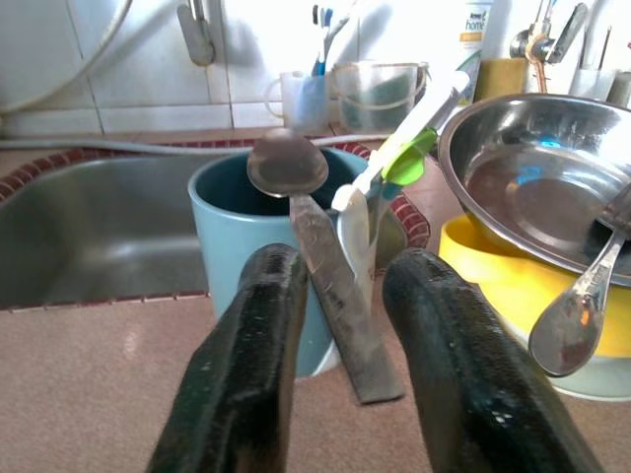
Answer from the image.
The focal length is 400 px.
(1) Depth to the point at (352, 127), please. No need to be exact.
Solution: It's roughly 52 centimeters from the lens.
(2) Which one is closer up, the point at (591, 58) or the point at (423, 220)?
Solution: That's the point at (423, 220).
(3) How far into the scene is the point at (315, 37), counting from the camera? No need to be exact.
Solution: Close to 50 centimeters.
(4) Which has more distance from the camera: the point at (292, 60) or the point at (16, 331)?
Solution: The farther one is the point at (292, 60).
